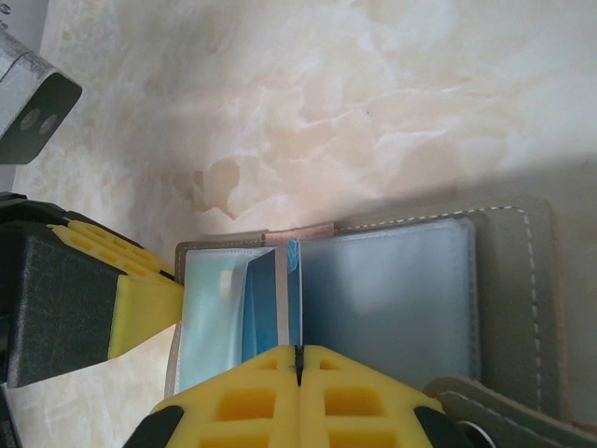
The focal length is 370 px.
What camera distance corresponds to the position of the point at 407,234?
0.099 m

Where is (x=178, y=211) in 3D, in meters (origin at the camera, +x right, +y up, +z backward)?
(-0.065, 0.009, -0.199)

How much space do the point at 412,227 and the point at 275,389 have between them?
5.5 centimetres

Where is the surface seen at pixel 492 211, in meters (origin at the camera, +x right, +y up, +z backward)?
(0.047, 0.004, -0.089)

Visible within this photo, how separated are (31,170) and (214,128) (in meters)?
0.410

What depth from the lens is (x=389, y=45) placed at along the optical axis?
0.120 meters

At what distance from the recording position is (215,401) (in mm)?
65

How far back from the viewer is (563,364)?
0.251ft

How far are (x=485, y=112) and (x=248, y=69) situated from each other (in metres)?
0.113

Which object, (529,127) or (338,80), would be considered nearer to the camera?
(529,127)

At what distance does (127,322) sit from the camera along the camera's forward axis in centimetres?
14.5

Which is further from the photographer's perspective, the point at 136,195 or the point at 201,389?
the point at 136,195

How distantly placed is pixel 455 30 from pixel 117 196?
236 mm

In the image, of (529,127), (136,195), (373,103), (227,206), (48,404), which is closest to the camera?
(529,127)

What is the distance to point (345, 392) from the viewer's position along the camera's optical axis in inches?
2.74

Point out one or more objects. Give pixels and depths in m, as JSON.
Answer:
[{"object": "blue plastic credit card", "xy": [279, 308], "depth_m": 0.117}]

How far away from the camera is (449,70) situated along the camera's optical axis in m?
0.105

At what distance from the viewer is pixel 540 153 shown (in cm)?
8.7
